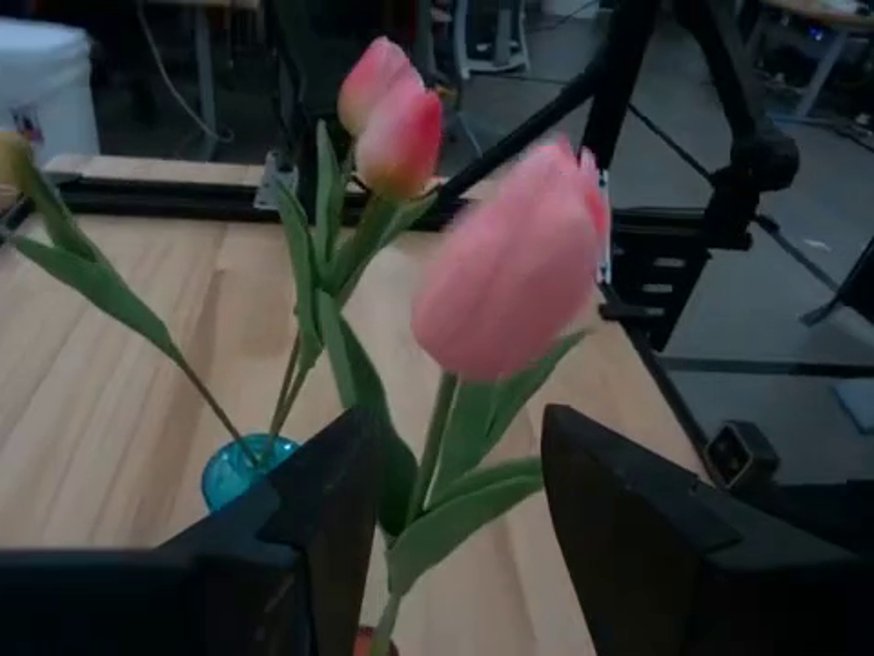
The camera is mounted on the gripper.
Approach-axis distance from fingertips to the broad leaf at (443, 527), please. Tell me briefly.
5.1 cm ahead.
lateral/vertical alignment correction for the broad leaf at (443, 527)
Reply in plain English.
0.1 cm to the left and 6.0 cm down in the tool frame.
how far sideways is the flower at (505, 294) from the tool tip
Tell me briefly.
Best guess: 0.7 cm to the right.
To line the hand up with the stem at (416, 502), how far left or right, and how far up or down? Reply in plain English.
1.0 cm to the left and 5.2 cm down, then it's aligned.
Can you tell me the distance from the gripper's fingers to the pink bloom at (383, 71)? Tell me briefly.
roughly 19.5 cm
How far in the gripper's pointing direction does the flower at (505, 294) lie beyond the fingertips? Tell me briefly.
1.0 cm more.
to reach the teal vase do the jaws go right? True or false?
False
How far away does the teal vase sit from the point where this was shot? Tell me briefly.
About 37.1 cm from the camera.
